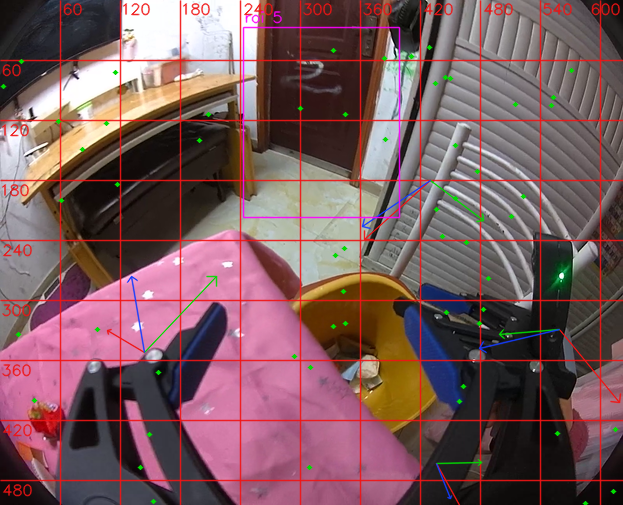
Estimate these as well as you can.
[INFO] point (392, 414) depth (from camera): 29 cm
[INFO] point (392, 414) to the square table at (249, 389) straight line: 26 cm
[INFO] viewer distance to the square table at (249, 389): 15 cm
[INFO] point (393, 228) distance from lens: 92 cm
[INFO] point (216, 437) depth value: 12 cm
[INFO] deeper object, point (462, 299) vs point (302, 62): Point (302, 62)
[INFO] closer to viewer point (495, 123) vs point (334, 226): Point (495, 123)
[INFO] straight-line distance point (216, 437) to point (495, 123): 84 cm
